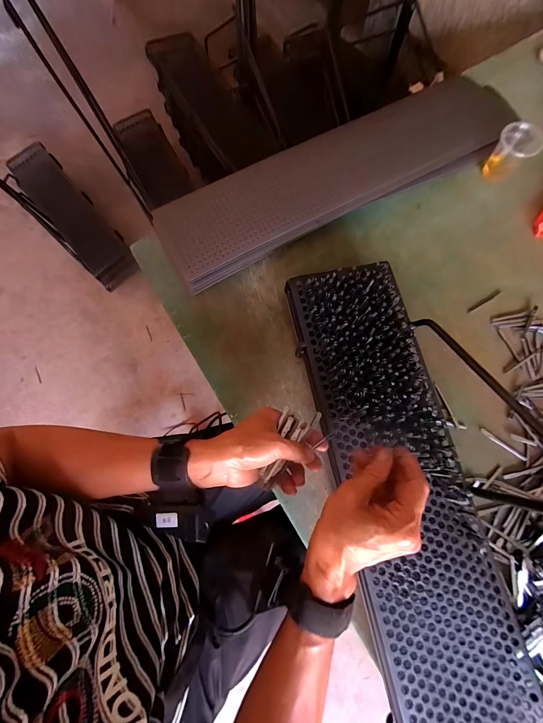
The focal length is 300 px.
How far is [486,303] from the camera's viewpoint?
0.472 m

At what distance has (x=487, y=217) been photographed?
0.516m

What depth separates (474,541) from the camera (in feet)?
1.088

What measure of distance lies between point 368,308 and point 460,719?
1.411ft

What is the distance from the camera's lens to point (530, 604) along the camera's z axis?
35.8 centimetres

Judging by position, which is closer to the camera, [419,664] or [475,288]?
[419,664]

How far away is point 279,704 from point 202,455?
19.2 cm

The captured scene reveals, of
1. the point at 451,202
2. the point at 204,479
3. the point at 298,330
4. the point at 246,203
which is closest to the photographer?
the point at 204,479

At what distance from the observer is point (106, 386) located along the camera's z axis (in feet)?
3.281

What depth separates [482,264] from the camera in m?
0.494

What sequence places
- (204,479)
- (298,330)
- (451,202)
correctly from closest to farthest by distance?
(204,479) < (298,330) < (451,202)

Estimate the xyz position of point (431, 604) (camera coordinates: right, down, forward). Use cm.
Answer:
(16.8, 25.6, 31.6)

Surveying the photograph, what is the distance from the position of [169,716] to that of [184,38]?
1.468 metres

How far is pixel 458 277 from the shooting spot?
0.488 meters

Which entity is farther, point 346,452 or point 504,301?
point 504,301

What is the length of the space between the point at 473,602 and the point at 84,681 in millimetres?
359

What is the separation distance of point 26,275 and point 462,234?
137.1 centimetres

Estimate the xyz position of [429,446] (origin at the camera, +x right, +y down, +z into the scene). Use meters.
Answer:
(0.177, 0.095, 0.335)

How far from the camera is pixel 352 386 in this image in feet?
1.169

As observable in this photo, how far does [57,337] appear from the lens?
3.518 ft

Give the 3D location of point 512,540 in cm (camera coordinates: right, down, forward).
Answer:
(30.5, 22.7, 38.0)

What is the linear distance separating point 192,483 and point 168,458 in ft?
0.113

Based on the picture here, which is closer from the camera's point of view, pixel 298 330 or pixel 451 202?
pixel 298 330
